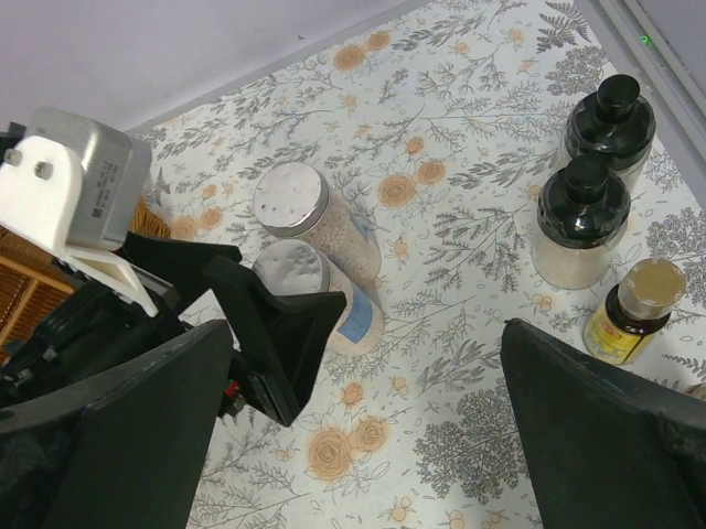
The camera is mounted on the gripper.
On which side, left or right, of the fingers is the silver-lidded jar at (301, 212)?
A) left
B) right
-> A) left
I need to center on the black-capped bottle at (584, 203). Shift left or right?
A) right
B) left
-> A) right
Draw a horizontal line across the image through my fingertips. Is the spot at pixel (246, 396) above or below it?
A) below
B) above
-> A) below
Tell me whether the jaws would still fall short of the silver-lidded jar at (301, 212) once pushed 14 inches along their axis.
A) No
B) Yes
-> A) No
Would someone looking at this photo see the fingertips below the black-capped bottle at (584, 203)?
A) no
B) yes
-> B) yes
